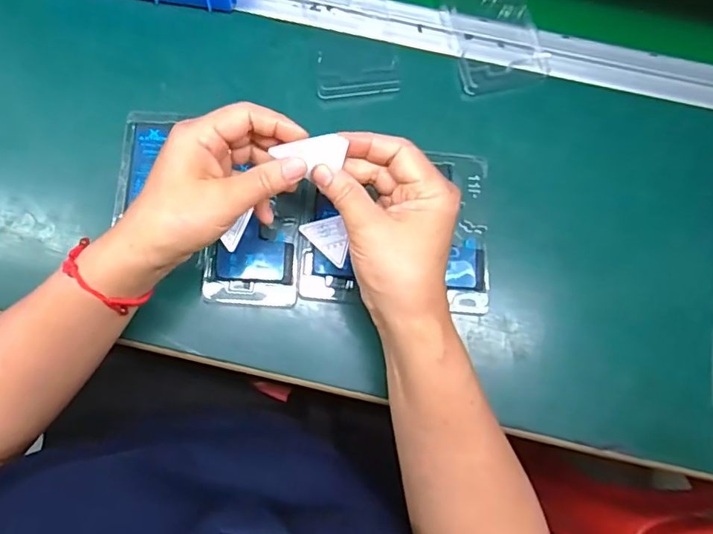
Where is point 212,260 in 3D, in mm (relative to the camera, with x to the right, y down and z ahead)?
(-113, -6, 397)

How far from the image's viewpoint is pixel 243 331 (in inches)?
16.04

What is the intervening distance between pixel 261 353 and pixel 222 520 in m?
0.149

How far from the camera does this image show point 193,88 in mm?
420

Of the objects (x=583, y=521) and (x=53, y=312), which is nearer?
(x=53, y=312)

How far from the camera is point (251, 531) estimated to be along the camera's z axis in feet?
0.907

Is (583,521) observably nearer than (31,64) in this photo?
No

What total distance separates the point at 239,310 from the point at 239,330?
15 mm

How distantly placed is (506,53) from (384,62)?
10.9 centimetres

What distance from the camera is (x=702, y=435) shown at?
446 millimetres

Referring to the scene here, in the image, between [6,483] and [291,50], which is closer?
[6,483]

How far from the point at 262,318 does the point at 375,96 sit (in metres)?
0.207

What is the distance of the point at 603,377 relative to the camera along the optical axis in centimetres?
45.0

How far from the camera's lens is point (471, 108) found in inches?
17.85

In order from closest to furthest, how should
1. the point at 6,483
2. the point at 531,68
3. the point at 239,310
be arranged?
the point at 6,483 < the point at 239,310 < the point at 531,68

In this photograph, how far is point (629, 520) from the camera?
75.5 centimetres

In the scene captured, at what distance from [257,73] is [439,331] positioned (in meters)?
0.265

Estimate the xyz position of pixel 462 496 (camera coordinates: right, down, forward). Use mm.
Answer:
(63, 139, 351)

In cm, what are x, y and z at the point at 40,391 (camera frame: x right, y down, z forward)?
(-20.7, 8.1, 33.2)

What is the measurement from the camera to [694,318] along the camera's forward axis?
0.460 metres

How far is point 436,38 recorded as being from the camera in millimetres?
455

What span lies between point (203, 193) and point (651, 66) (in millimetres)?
414

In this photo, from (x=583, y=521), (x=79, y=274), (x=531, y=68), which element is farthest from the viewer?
(x=583, y=521)
